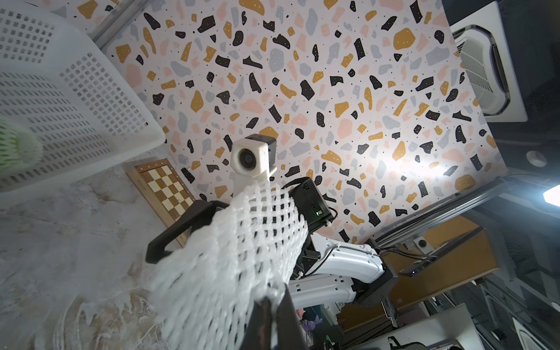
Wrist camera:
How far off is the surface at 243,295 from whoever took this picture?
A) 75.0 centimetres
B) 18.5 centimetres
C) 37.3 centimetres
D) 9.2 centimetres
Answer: D
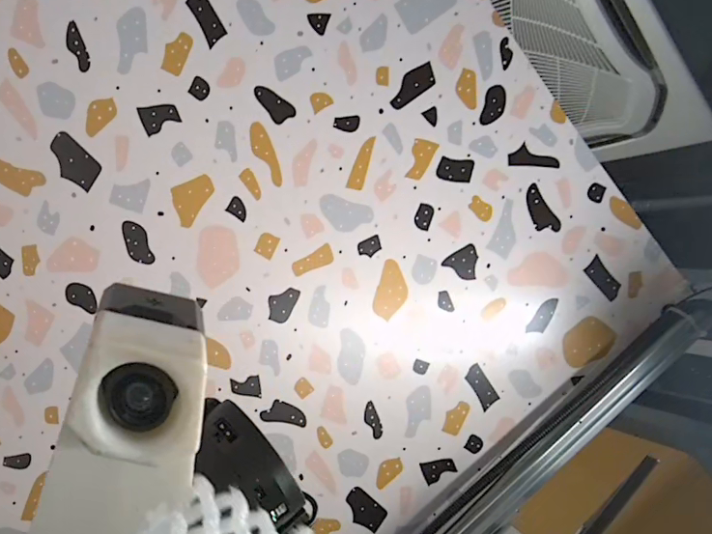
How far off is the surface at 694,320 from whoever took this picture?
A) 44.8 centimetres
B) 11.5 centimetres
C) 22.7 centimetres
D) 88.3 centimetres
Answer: D
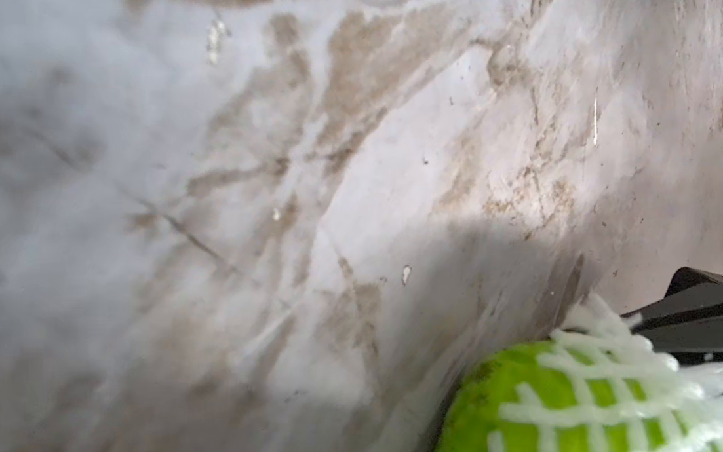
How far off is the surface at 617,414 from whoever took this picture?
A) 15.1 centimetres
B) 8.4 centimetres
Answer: B
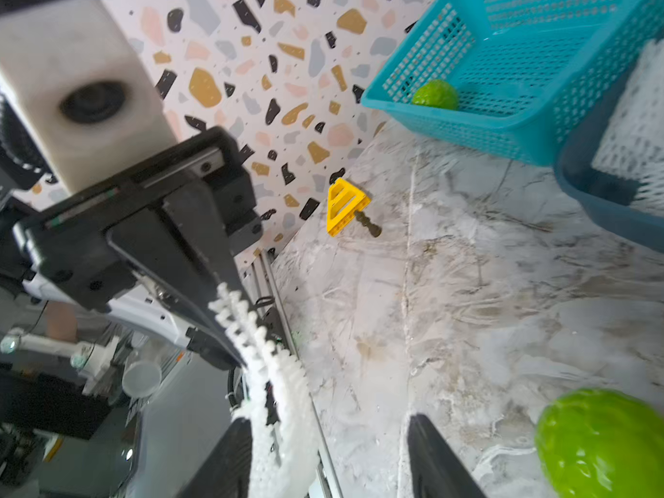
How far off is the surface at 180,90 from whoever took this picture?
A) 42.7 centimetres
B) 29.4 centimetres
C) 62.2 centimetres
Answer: C
